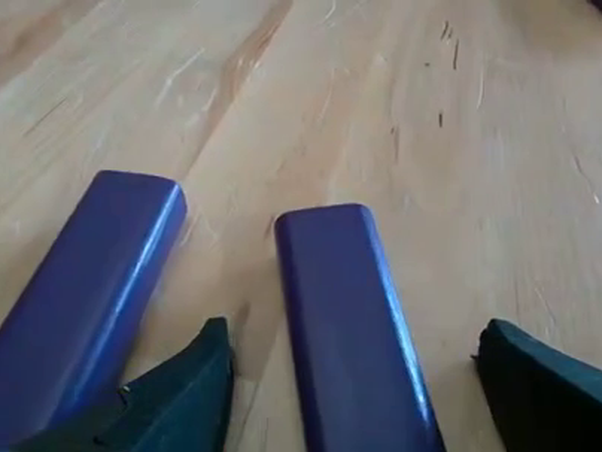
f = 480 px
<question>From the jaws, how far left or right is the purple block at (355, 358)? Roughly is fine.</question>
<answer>Maybe 4mm left.</answer>
